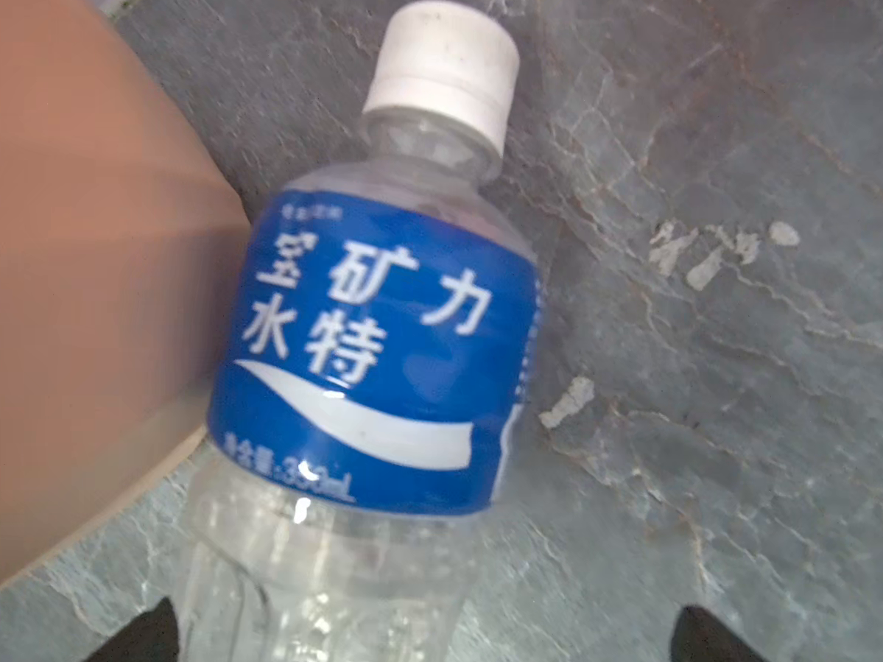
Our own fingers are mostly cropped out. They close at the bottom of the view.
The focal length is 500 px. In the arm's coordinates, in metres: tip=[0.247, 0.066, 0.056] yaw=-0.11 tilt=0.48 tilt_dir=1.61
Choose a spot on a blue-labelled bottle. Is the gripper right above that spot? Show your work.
Blue-labelled bottle: pixel (369, 386)
Going straight down, the gripper lands at: (420, 548)
Offset right in the image: about -0.006 m
Offset up in the image: about 0.047 m
Image right, in the arm's axes = (cos(yaw), sin(yaw)) = (cos(-0.11), sin(-0.11)) = (0.994, -0.110)
Image up, in the arm's axes = (-sin(yaw), cos(yaw)) = (0.110, 0.994)
Move = offset right * image right + offset up * image up = -0.006 * (0.994, -0.110) + 0.047 * (0.110, 0.994) = (-0.001, 0.047) m
Target = tip + move = (0.247, 0.066) + (-0.001, 0.047) = (0.246, 0.113) m
Distance to move = sqrt((-0.001)^2 + 0.047^2) = 0.047 m
Lined up (within 0.02 m)? 0.047 >= 0.02, so no
